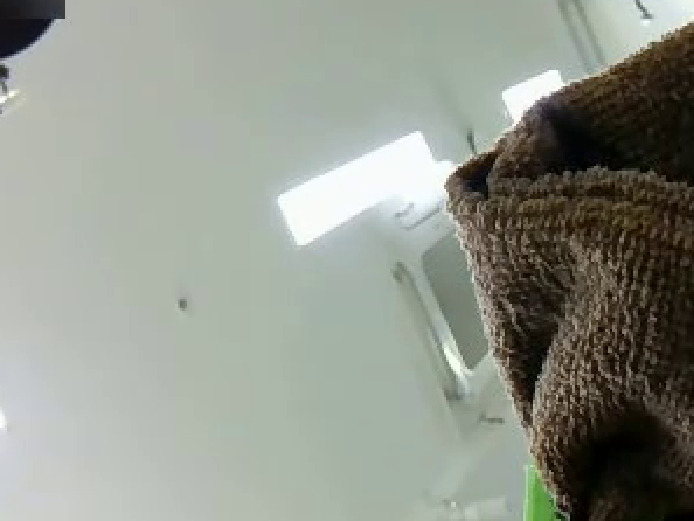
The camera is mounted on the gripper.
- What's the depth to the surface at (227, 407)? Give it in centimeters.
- Maybe 225.9 centimeters.
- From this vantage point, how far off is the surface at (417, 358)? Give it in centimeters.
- Roughly 300.4 centimeters.
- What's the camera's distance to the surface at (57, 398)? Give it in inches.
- Around 73.1 inches.
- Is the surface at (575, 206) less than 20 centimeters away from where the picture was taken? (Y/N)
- Y
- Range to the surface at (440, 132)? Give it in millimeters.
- Around 3646 millimeters.
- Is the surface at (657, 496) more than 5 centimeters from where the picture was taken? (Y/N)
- Y
